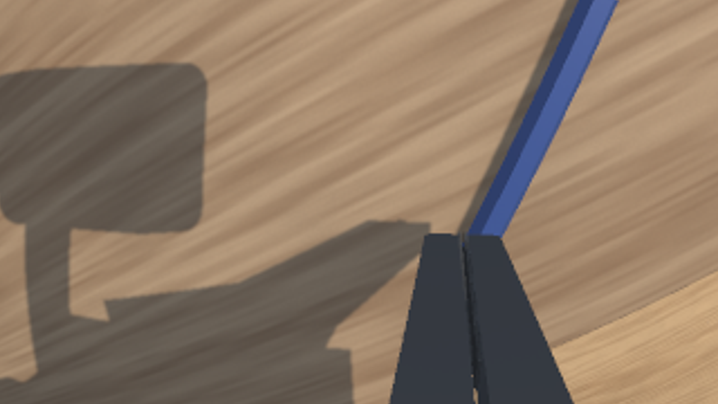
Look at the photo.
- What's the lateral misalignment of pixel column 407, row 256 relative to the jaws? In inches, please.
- 0.5 inches to the left
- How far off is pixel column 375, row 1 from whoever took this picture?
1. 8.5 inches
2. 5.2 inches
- 2.
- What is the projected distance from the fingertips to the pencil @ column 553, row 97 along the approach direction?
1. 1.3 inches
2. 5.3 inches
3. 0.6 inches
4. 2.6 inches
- 3.
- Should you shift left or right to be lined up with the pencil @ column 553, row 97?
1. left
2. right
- 2.
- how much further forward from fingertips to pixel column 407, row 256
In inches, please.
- 0.9 inches
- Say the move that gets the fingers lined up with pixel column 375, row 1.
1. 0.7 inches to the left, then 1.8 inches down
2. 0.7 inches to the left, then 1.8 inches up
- 2.
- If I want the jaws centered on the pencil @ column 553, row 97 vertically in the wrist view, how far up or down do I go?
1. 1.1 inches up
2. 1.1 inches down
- 1.
